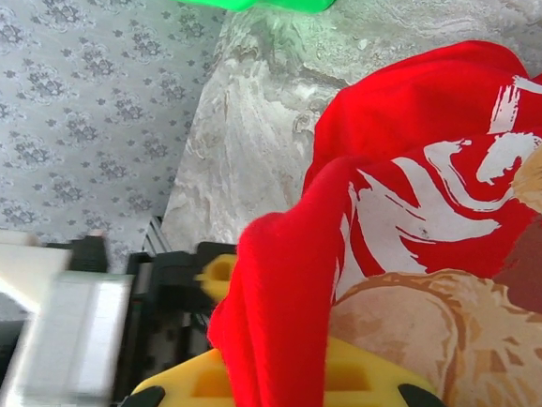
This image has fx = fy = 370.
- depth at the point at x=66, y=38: 0.57 metres
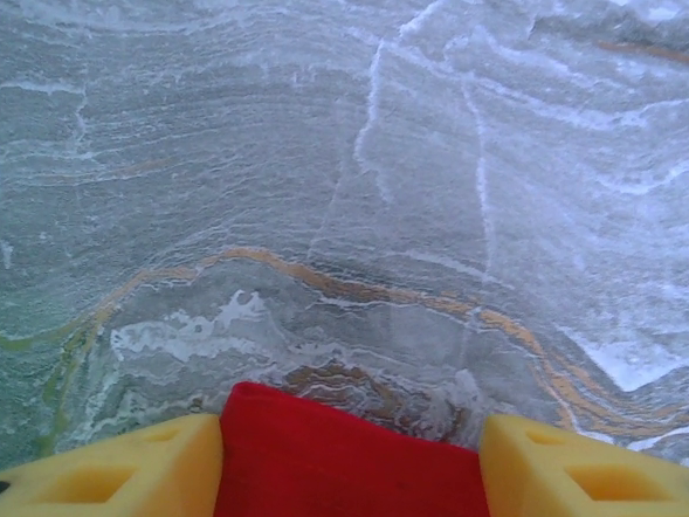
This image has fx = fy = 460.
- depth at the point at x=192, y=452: 0.08 metres
